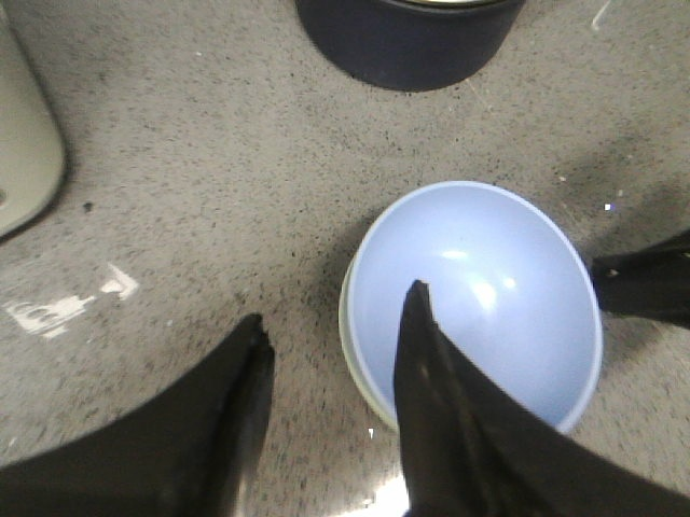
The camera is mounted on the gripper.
Estimate the true distance between the blue bowl at (485, 292) and pixel (26, 30). [m]
0.349 meters
Estimate how far from the lens the blue bowl at (485, 292) is. [m]
0.319 meters
ok so pixel (42, 153) and pixel (226, 82), which one is further away from the camera in this shot
pixel (226, 82)
Tell which is farther away: pixel (220, 290) or pixel (353, 285).
pixel (220, 290)
Depth reading at the saucepan at (410, 37), in m?
0.319 meters
Report the depth value at pixel (26, 30). [m]
0.363 meters
i need the depth for pixel (312, 252)
[m]
0.330 meters
Would you say pixel (181, 227) sits under 0.8 meters away from the camera? Yes or no?
yes
